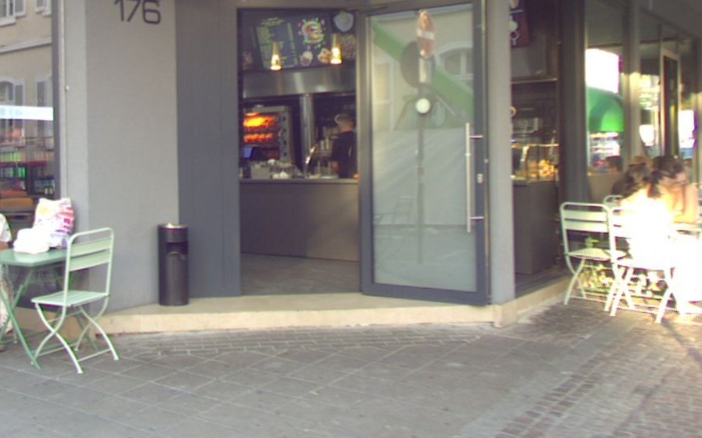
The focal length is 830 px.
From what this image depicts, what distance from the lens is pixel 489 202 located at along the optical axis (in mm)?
6557

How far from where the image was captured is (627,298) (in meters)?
7.52

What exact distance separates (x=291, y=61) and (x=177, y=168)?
514 centimetres

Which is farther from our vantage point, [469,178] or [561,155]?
[561,155]

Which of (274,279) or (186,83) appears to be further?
(274,279)

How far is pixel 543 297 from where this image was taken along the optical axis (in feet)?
25.4

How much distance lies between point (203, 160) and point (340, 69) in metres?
4.75

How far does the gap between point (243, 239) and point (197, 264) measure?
44cm

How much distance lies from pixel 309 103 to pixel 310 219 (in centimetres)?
281

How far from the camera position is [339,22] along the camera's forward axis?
10.9 metres

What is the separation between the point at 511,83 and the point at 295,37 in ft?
16.8

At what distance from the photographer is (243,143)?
687 centimetres

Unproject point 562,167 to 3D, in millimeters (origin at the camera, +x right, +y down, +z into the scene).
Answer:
(2330, -587, 10157)

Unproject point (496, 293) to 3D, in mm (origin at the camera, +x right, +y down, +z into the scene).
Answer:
(1030, 522, 6570)

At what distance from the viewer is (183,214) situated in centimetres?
671

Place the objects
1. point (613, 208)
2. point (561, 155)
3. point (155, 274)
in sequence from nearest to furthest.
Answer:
point (155, 274)
point (613, 208)
point (561, 155)

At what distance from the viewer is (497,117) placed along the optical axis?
665cm

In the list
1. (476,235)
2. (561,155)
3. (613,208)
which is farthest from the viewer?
(561,155)

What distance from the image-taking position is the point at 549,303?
764cm

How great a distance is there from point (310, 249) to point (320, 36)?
3.05 meters

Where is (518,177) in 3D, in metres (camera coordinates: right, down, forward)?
(1.27, -0.33, 6.91)

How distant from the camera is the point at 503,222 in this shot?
22.0 ft
